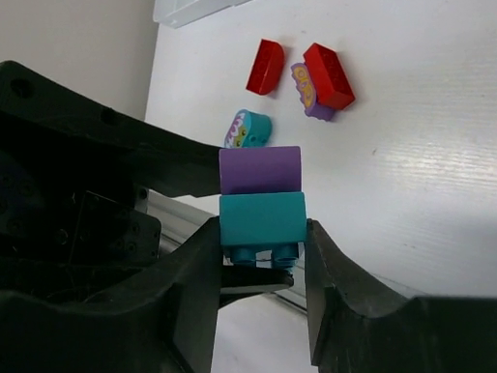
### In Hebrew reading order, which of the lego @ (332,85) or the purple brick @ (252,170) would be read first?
the lego

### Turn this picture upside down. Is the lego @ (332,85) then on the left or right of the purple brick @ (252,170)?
left

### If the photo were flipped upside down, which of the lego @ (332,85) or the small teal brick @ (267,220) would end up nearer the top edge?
the small teal brick

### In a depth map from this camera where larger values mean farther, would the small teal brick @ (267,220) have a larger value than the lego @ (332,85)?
no

